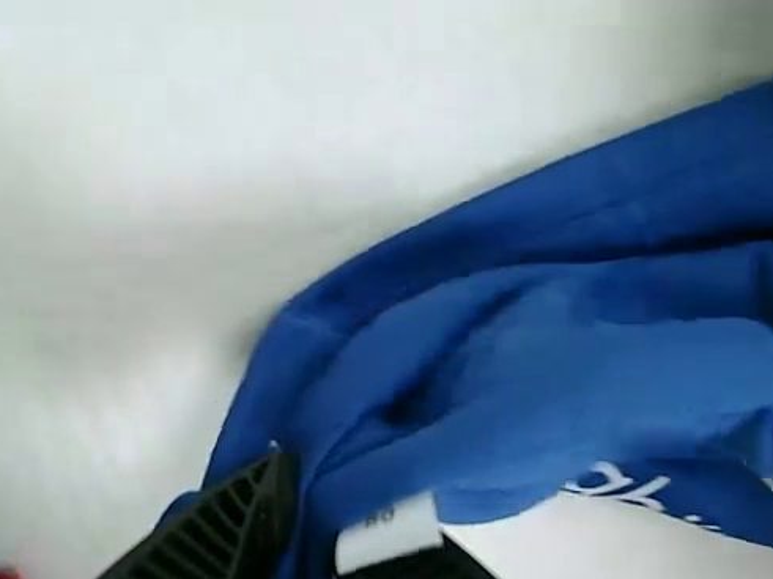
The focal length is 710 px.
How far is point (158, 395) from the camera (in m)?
0.181
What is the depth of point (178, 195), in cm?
16.0
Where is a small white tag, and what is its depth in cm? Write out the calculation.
Pixel: (403, 527)
Endpoints: (335, 548), (436, 518)
Size in the image = sqrt((436 - 335)^2 + (548 - 518)^2) = 105 px
True size: about 1.6 cm
Depth = focal length * true size / size in the image = 710 * 1.6 / 105 = 10.8 cm
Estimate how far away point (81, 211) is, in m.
0.162
